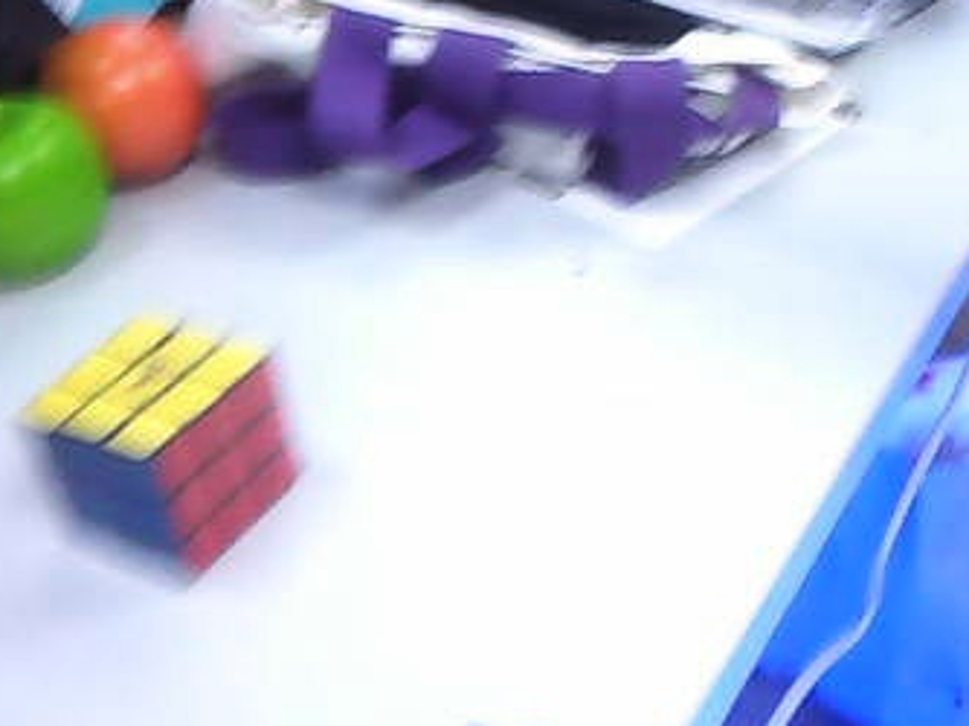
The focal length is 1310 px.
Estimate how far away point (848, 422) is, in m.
0.485
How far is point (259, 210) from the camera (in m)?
0.627
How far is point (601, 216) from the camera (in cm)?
60.8
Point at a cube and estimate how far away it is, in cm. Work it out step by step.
Location: (158, 431)
Endpoints: (84, 520), (259, 345)
Size in the image = √((259 - 84)² + (520 - 345)²) = 247 px
Actual size ≈ 8.1 cm
Depth = focal length · actual size / size in the image = 1310 · 8.1 / 247 = 43.0 cm
